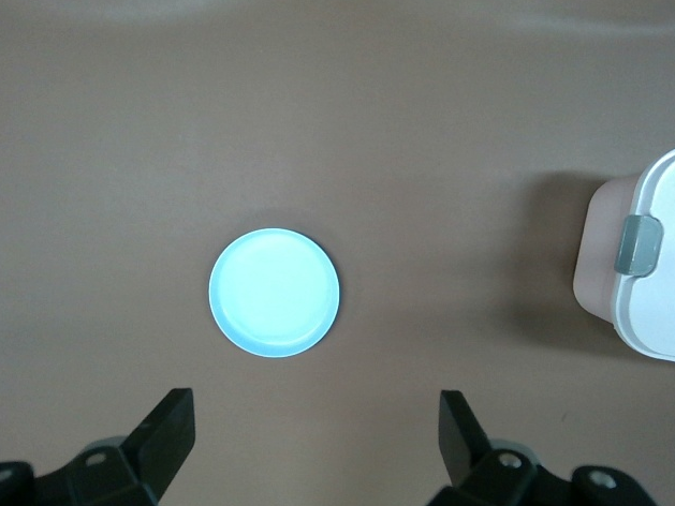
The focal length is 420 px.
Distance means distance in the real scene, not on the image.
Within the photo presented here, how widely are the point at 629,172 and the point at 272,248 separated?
1.710 feet

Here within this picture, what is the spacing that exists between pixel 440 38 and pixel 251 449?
2.169 feet

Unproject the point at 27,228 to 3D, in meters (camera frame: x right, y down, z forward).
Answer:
(-0.454, -0.035, 0.609)

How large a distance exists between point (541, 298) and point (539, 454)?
9.46 inches

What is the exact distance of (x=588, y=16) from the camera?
22.36 inches

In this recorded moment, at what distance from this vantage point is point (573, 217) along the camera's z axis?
0.59m

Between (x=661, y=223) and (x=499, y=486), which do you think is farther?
(x=661, y=223)

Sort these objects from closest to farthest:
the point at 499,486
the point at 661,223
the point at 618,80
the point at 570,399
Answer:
the point at 499,486, the point at 661,223, the point at 618,80, the point at 570,399

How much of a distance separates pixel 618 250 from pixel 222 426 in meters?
0.58

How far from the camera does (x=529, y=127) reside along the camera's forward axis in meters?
0.58

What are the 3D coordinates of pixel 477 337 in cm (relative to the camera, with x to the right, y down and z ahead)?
(20.6, 12.4, 60.9)

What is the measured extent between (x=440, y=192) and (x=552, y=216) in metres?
0.17

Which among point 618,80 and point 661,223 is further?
point 618,80

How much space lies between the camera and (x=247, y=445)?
0.63 metres

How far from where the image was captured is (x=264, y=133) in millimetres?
591

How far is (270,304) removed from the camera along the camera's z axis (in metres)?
0.61

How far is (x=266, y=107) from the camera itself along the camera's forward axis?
23.14 inches

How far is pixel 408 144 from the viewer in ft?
1.93

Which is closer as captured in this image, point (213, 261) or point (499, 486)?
point (499, 486)

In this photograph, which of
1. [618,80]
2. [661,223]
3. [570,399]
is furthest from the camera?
[570,399]

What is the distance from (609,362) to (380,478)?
385 mm

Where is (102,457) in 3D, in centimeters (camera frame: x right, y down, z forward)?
(-6.0, 5.2, 10.6)

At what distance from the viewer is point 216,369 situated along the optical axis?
2.035 ft
